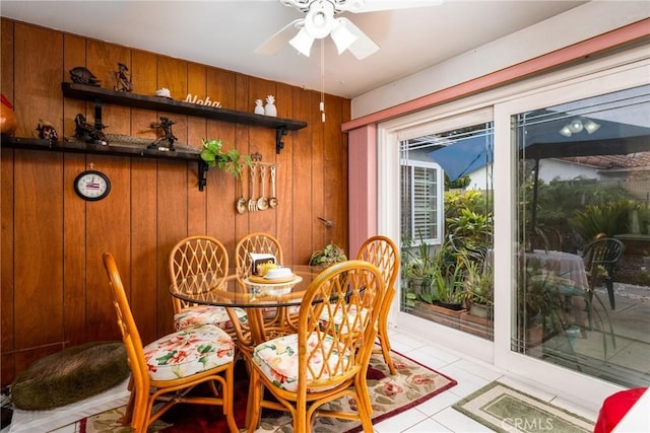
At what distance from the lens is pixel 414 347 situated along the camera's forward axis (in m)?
2.82

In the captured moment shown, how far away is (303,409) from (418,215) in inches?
87.3

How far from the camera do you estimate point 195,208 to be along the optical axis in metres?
2.75

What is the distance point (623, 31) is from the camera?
1737 mm

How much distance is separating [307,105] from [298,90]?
0.56ft

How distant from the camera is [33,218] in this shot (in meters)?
2.18

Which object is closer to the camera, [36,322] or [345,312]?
[345,312]

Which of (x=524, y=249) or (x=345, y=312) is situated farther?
(x=524, y=249)

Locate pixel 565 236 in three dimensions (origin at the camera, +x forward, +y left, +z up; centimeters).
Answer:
(214, -155, -13)

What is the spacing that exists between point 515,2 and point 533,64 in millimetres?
396

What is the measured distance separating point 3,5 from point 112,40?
21.9 inches

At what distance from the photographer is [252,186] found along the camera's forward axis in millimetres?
3008

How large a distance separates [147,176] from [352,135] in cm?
199

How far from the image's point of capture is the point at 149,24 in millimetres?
2180

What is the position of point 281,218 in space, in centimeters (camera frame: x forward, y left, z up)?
(319, 41, -2)

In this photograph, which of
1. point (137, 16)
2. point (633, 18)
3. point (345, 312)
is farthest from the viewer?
point (137, 16)

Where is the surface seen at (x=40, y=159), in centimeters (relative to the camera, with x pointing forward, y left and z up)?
(219, 188, 38)

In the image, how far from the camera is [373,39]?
2.34 metres

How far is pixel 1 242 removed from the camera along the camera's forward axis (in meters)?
2.09

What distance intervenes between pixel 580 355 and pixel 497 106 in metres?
1.74

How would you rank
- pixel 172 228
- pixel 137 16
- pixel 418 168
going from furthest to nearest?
pixel 418 168
pixel 172 228
pixel 137 16

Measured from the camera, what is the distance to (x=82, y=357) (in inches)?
81.7

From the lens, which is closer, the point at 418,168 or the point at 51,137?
the point at 51,137
